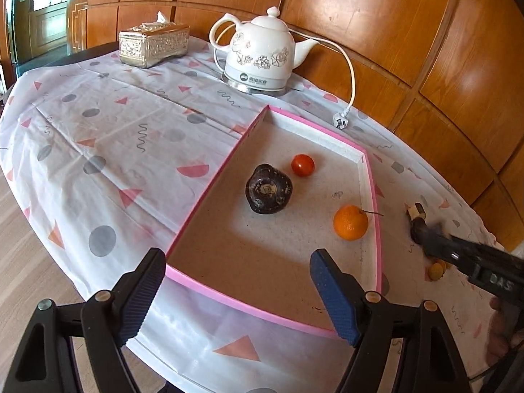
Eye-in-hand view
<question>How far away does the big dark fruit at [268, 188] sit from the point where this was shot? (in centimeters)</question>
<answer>about 22 centimeters</answer>
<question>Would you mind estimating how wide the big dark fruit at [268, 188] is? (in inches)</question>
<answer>about 2 inches</answer>
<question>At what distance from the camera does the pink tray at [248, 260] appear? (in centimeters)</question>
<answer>about 19 centimeters</answer>
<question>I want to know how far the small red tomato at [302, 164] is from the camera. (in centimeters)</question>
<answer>about 26 centimeters</answer>
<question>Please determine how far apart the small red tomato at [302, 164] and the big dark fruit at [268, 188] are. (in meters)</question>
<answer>about 0.08 meters</answer>
